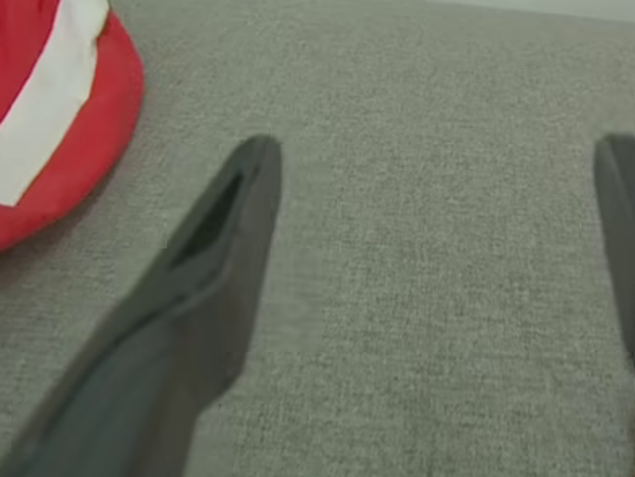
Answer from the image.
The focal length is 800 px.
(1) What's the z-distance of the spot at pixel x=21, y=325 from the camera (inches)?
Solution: about 9.5 inches
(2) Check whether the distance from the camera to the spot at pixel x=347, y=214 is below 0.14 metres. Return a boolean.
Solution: false
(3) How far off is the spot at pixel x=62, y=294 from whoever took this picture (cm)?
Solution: about 24.9 centimetres
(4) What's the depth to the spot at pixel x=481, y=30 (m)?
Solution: about 0.394 metres
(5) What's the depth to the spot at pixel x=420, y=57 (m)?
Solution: about 0.362 metres
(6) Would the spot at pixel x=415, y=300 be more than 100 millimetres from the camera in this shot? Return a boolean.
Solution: true
